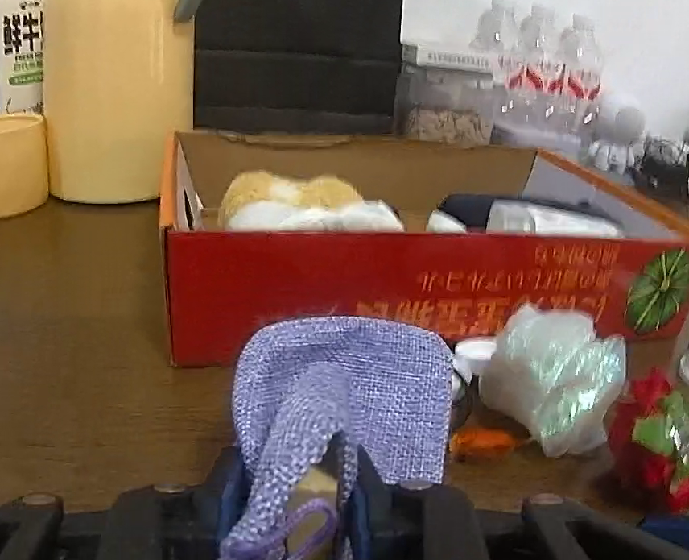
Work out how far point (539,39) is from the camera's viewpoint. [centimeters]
74.4
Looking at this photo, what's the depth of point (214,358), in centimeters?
28.2
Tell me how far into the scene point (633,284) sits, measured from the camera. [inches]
12.8
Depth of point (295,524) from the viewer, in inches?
4.7
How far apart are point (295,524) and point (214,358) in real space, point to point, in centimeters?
17.1
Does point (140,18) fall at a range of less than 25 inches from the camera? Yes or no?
yes
